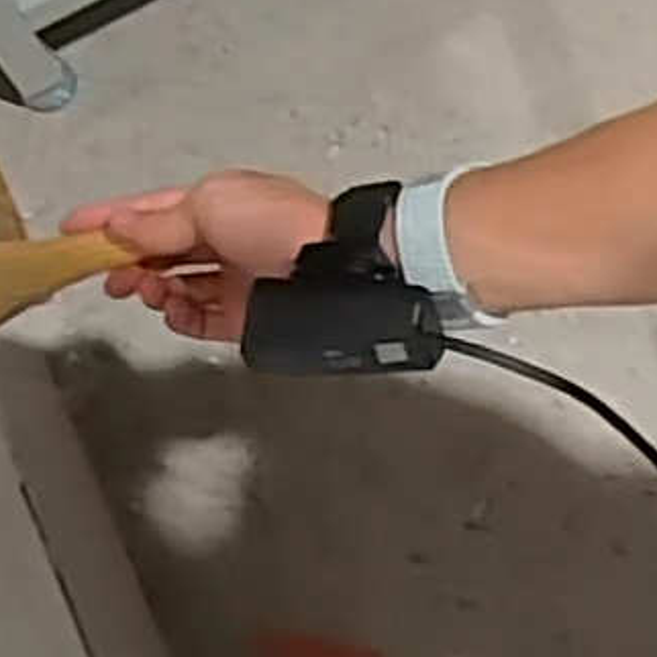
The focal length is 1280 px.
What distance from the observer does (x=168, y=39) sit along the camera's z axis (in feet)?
3.65

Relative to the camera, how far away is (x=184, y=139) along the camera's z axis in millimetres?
1091

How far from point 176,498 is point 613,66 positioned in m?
0.49

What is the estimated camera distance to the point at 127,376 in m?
0.98

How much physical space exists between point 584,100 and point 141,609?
20.60 inches

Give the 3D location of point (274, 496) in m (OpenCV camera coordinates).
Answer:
(-0.039, 0.121, 0.944)

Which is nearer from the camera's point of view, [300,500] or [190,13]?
[300,500]

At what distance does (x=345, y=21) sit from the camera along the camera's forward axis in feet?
3.59

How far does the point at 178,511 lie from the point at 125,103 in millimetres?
365

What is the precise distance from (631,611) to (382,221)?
0.51 m

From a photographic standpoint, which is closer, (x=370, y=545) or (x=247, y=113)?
(x=370, y=545)

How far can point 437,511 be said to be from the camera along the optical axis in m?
0.93

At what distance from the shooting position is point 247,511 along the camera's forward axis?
3.089ft

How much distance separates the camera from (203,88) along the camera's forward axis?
1097 millimetres

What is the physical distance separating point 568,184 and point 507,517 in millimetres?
526

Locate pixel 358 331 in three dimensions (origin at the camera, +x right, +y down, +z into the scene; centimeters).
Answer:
(1.0, 0.1, 45.3)

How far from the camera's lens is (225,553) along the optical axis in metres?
0.94

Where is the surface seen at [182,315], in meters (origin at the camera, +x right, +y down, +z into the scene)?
(-0.064, -0.006, 0.561)

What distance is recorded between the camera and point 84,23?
44.73 inches

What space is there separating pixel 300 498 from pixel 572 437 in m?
0.20
